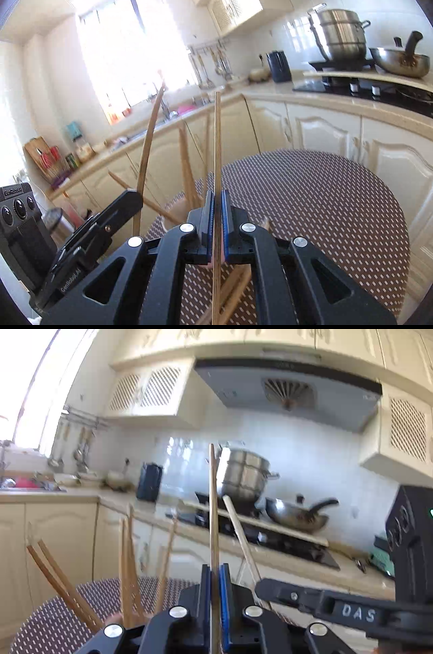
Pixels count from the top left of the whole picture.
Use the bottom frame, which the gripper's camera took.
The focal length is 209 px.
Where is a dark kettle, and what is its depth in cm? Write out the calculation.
Location: (149, 482)
Edges: (138, 480), (160, 484)
Size in the image = √((160 - 138)² + (484 - 480)²) = 22 px
Physical size ≈ 13.9 cm
Distance from the camera = focal length × physical size / size in the image = 209 × 13.9 / 22 = 132.0 cm
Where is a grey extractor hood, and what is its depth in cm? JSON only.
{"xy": [285, 389], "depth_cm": 89.8}
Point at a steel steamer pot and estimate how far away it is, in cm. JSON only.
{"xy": [245, 476], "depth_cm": 95.9}
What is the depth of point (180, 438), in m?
1.46
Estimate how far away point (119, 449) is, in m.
1.69
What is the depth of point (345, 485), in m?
1.05
